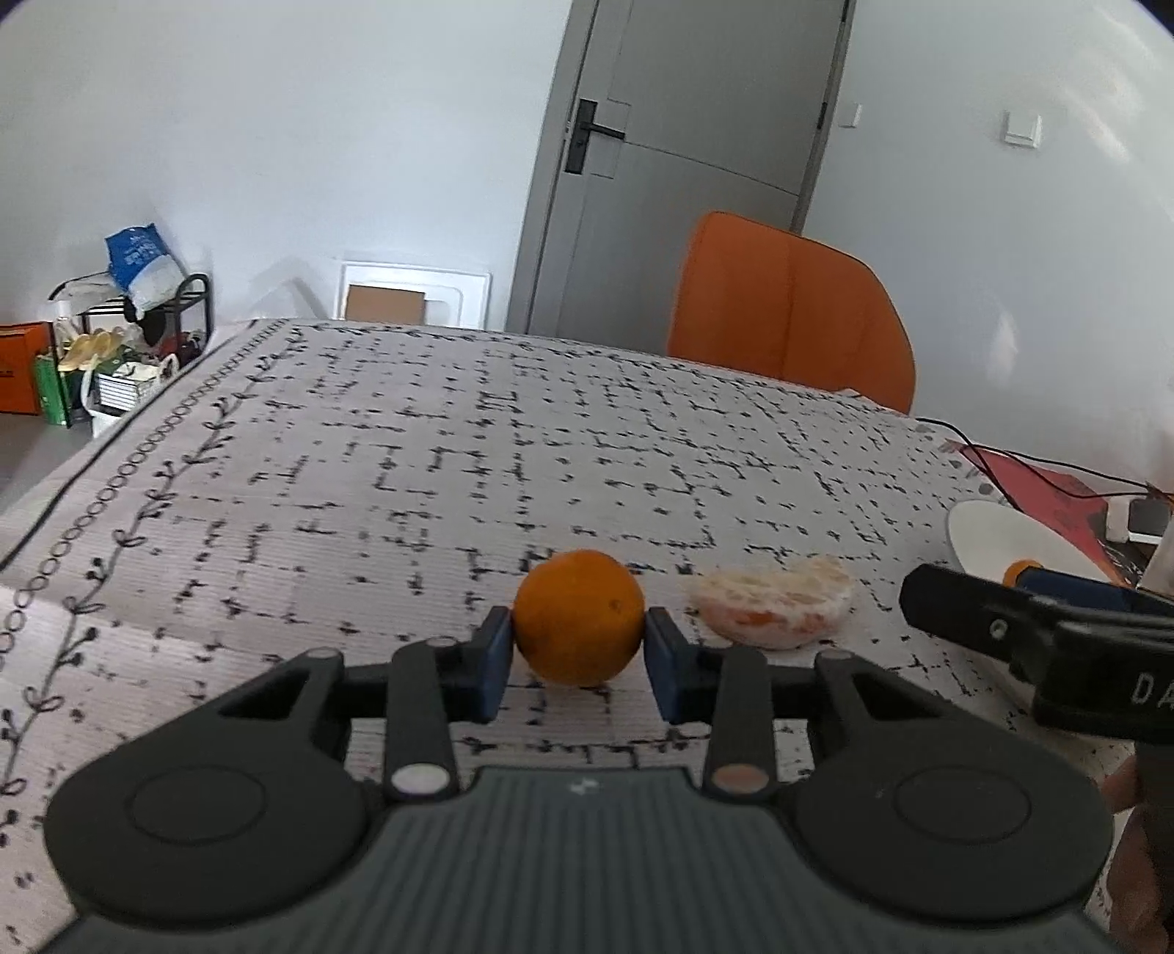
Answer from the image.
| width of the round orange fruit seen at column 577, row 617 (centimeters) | 3.5 |
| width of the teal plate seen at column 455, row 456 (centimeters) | Not in the image. |
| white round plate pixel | column 1006, row 533 |
